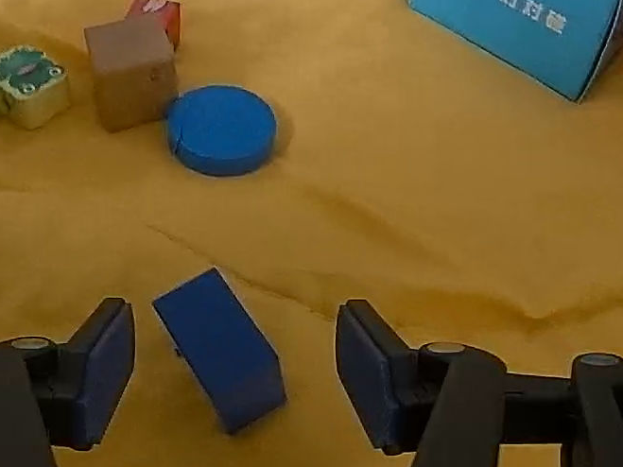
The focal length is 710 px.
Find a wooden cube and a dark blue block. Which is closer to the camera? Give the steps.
Wooden cube: pixel (131, 55), depth ≈ 24.5 cm
Dark blue block: pixel (205, 319), depth ≈ 16.8 cm
Compare the depths: 16.8 < 24.5
Answer: dark blue block
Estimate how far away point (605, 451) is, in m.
0.06
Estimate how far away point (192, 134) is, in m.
0.24
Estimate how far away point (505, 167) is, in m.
0.25
